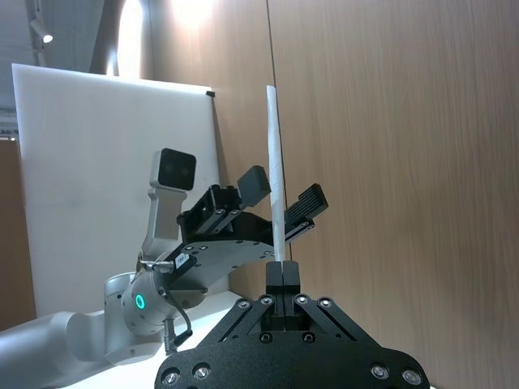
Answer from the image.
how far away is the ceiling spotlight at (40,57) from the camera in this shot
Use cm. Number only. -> 304.3
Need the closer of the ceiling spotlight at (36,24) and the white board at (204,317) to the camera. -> white board
